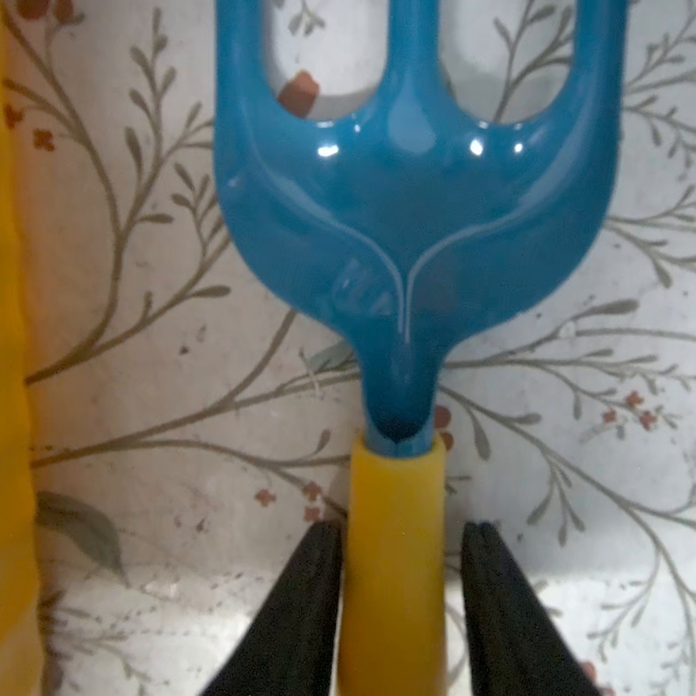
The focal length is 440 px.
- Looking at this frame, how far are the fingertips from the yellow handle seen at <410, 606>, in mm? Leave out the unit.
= 13
